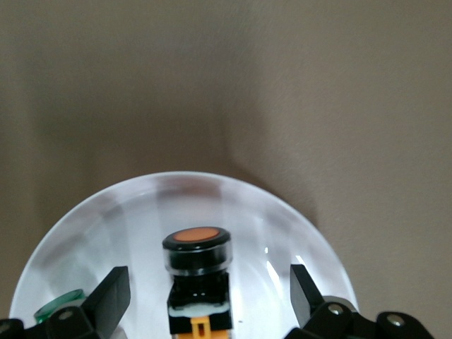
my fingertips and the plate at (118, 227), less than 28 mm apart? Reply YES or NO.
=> NO
